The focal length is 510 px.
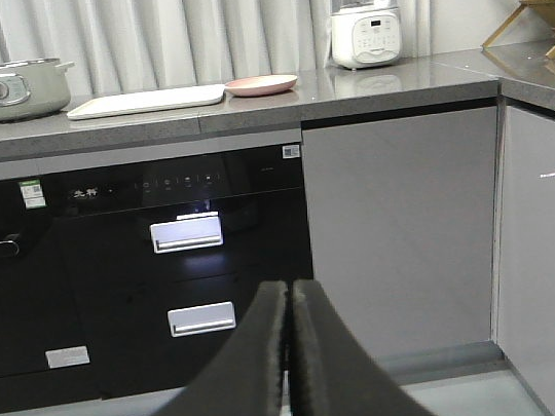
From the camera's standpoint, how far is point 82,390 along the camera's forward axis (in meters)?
1.374

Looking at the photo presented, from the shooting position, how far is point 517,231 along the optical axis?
46.25 inches

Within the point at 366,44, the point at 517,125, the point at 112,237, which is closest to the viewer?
the point at 517,125

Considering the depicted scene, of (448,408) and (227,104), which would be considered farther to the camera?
(448,408)

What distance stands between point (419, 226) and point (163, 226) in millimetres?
623

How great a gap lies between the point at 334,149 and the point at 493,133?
1.233ft

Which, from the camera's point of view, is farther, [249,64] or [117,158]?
[249,64]

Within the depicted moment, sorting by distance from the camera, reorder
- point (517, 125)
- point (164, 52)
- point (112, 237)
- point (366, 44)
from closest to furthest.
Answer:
point (517, 125) < point (112, 237) < point (366, 44) < point (164, 52)

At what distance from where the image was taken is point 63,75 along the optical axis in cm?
138.7

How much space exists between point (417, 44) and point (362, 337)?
100.1 centimetres

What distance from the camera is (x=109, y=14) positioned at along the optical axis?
165.7 centimetres

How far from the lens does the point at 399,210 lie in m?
1.243

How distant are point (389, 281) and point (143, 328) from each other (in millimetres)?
635

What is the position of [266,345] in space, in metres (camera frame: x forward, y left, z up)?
(0.063, 0.001, -0.017)

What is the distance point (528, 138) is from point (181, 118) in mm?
749

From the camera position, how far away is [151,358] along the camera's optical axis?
135.6 cm

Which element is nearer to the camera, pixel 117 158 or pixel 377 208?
pixel 117 158

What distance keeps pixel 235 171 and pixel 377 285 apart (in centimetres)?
47.2

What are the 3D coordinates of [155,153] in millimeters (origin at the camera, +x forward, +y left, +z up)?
(1145, 271, 122)

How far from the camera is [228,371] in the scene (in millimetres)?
79

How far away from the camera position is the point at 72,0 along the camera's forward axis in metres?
1.640

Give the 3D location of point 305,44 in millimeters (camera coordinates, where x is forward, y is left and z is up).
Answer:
(1653, -93, 535)

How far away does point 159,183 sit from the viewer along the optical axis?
117.2cm
